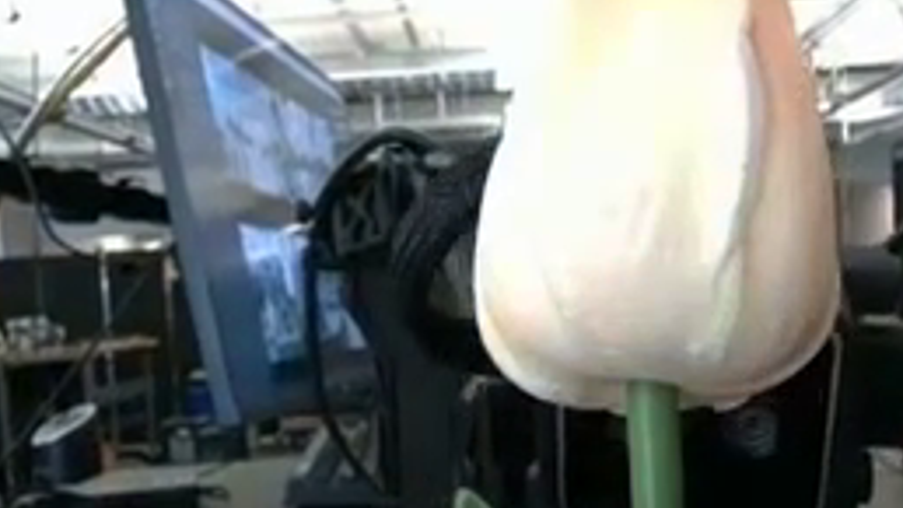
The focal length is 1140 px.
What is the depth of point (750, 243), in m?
0.093
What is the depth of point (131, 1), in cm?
90.8
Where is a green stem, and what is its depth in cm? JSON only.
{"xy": [656, 401], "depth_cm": 10.0}
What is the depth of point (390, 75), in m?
4.953
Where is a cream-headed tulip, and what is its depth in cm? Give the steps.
Location: (656, 243)
Opposite edges: (495, 166), (831, 166)
Apparent span = 831 - 495 = 336 px
Real span ≈ 2.9 cm
Depth = focal length * real span / apparent span = 1140 * 2.9 / 336 = 9.8 cm
